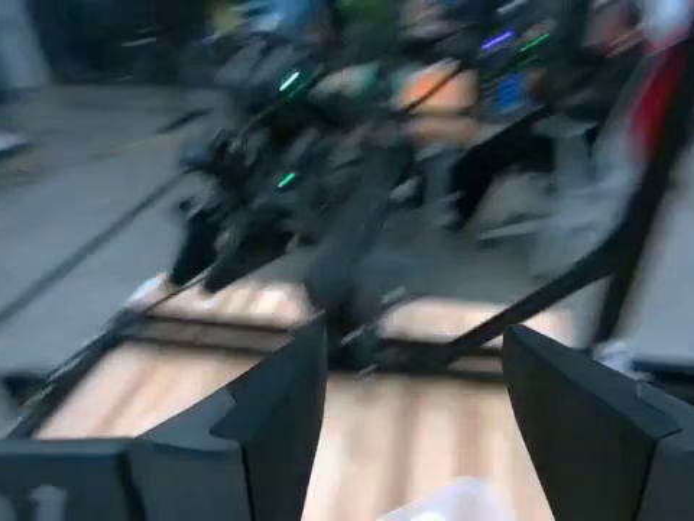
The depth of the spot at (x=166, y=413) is 63.6 centimetres.
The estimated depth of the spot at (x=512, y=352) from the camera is 9.6 centimetres.
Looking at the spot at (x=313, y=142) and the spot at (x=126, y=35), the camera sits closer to the spot at (x=313, y=142).
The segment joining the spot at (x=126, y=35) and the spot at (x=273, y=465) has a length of 470.1 centimetres.
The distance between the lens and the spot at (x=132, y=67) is 410.9 centimetres.
